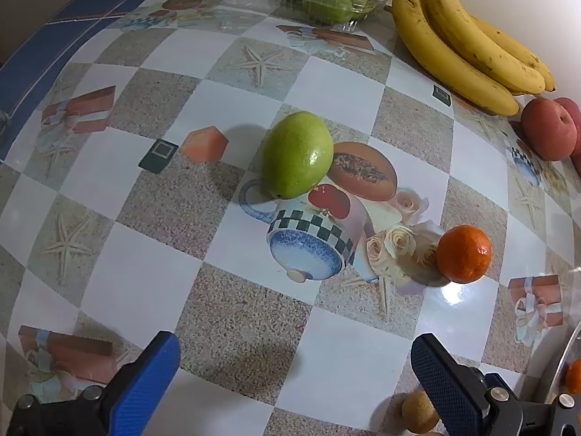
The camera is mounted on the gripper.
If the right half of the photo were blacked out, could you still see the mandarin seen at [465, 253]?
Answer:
no
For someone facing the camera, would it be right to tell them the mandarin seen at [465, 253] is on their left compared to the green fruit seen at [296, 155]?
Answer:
yes
